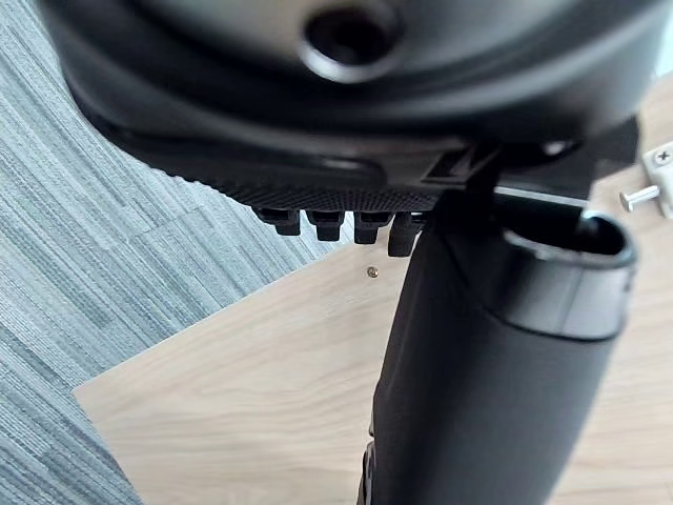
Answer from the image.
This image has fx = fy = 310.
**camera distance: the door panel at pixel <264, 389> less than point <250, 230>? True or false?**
true

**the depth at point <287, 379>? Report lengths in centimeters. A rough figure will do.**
26cm

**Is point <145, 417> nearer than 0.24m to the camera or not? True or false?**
false

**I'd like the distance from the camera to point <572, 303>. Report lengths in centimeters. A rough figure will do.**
4cm

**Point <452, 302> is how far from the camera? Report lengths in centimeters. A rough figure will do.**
5cm

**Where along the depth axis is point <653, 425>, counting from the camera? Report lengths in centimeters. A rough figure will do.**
18cm

